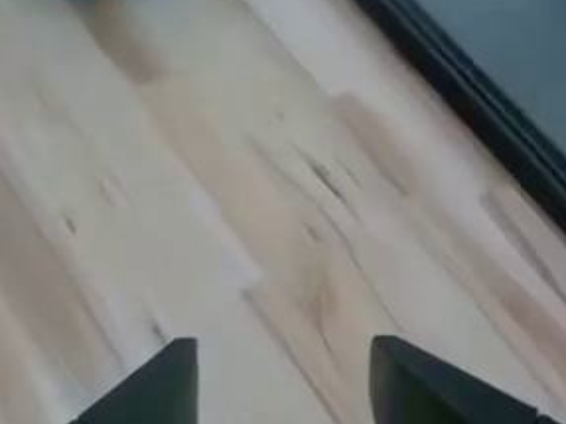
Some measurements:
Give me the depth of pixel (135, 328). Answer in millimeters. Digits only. 320
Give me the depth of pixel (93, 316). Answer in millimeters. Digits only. 315
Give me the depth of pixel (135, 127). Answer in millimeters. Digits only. 394
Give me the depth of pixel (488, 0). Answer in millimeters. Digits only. 2252
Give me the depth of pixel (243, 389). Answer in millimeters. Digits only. 324
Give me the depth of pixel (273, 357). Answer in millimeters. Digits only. 341
